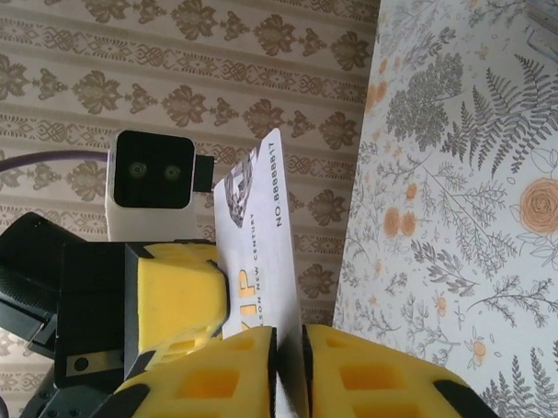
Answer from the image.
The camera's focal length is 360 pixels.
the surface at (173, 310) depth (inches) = 5
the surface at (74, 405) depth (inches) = 9
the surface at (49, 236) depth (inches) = 9
